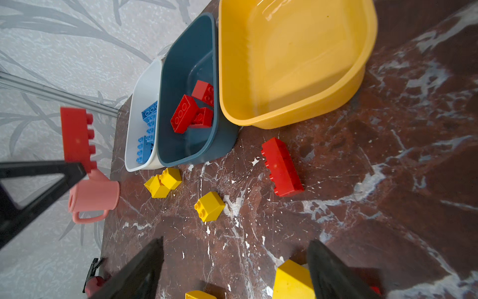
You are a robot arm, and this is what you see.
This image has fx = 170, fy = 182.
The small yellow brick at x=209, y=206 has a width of four centimetres.
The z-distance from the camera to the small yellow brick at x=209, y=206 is twenty-seven centimetres.
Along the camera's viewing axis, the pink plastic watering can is fifty-four centimetres out.
